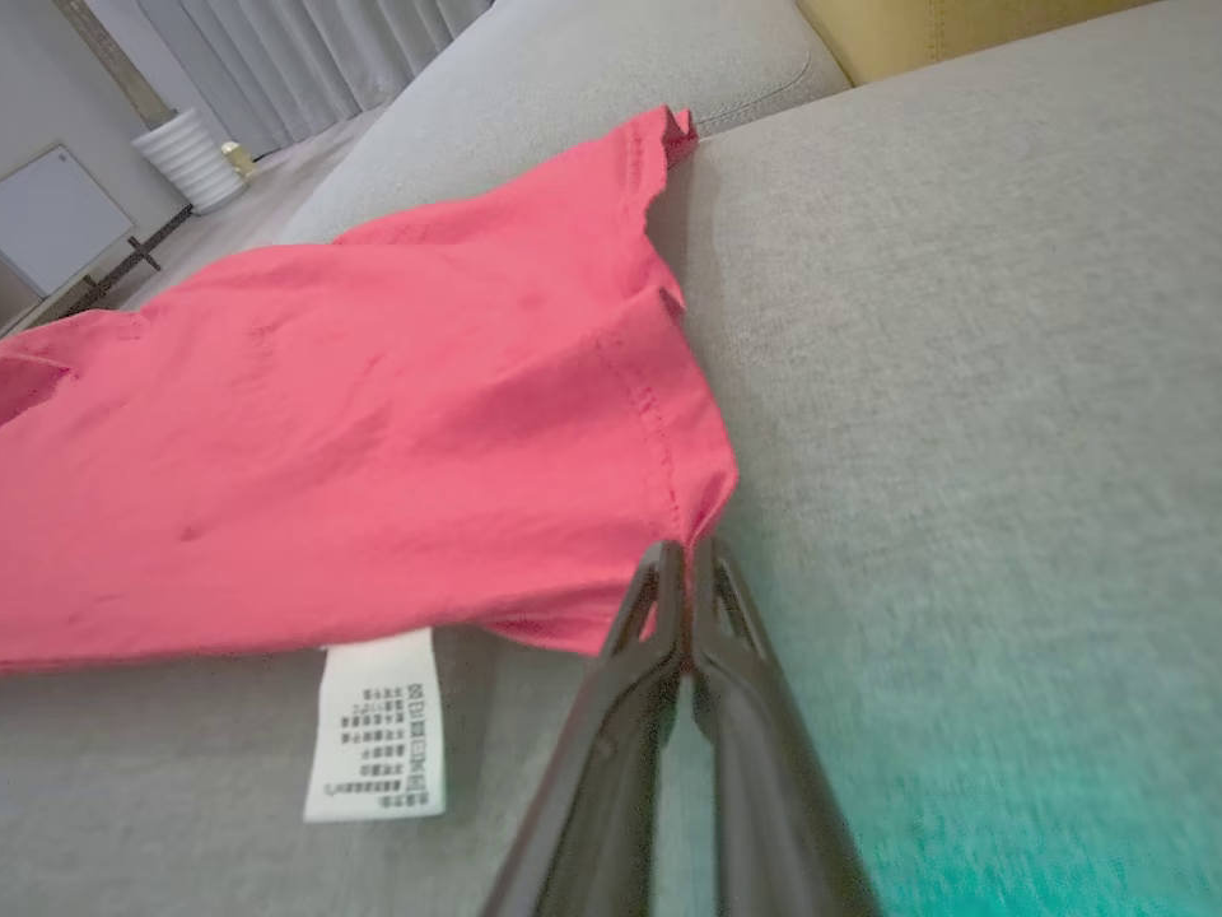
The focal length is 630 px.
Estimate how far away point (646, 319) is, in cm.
15.7
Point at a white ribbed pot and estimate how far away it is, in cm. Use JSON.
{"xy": [178, 148], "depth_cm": 269.9}
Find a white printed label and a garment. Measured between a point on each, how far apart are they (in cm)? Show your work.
White printed label: pixel (377, 759), depth ≈ 11.0 cm
Garment: pixel (382, 443), depth ≈ 17.9 cm
Gap in the image plane ≈ 7.1 cm
Depth gap = 17.9 - 11.0 = 6.9 cm
Total distance = √(gap in the image plane² + depth gap²) = √(7.1² + 6.9²) = 9.9 cm
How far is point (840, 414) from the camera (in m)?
0.141
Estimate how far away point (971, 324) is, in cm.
14.7
